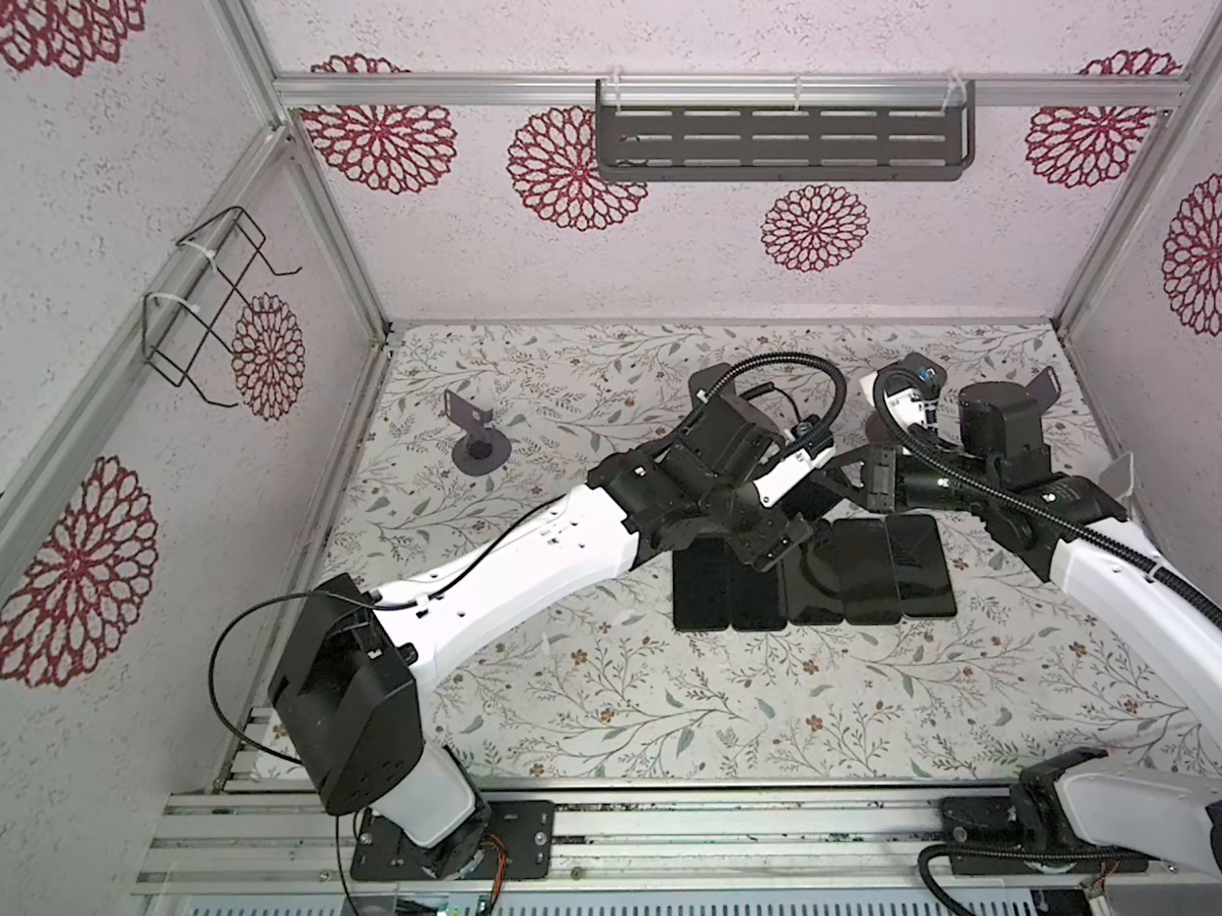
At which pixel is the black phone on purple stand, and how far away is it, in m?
(701, 589), 0.925 m
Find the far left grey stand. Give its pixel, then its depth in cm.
(484, 449), 106.4 cm
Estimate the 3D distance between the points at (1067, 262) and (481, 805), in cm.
114.0
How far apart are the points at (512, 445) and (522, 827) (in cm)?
50.4
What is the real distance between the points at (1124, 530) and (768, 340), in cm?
72.9
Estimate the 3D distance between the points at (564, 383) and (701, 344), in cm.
23.8
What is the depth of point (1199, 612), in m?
0.49
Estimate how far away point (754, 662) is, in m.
0.88
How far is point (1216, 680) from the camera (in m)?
0.45
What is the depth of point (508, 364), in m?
1.19
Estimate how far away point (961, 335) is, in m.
1.23
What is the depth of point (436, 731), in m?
0.83
